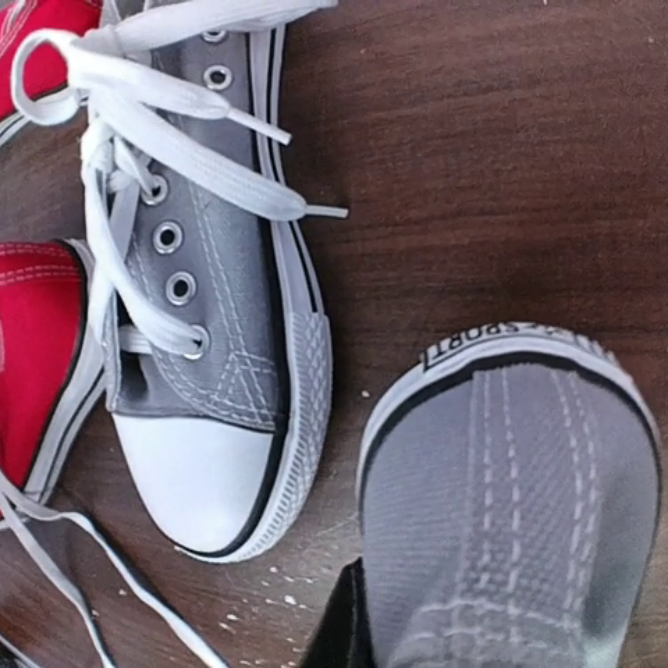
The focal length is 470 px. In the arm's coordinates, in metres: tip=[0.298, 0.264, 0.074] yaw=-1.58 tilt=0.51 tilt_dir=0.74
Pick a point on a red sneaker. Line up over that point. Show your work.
Red sneaker: pixel (21, 362)
Going straight down, the gripper lands at: (443, 484)
Error right in the picture ≈ -0.163 m
Error up in the picture ≈ 0.040 m
Picture right, in the arm's axes = (cos(yaw), sin(yaw)) = (cos(-1.58), sin(-1.58)) = (-0.009, -1.000)
Picture up, in the arm's axes = (-sin(yaw), cos(yaw)) = (1.000, -0.009)
Move = error right × picture right + error up × picture up = -0.163 × (-0.009, -1.000) + 0.040 × (1.000, -0.009) = (0.041, 0.163) m
Goal = tip + move = (0.298, 0.264) + (0.041, 0.163) = (0.339, 0.427) m
Distance to move = √(0.041² + 0.163²) = 0.168 m
Lined up before moving (within 0.02 m)? 0.168 ≥ 0.02, so no
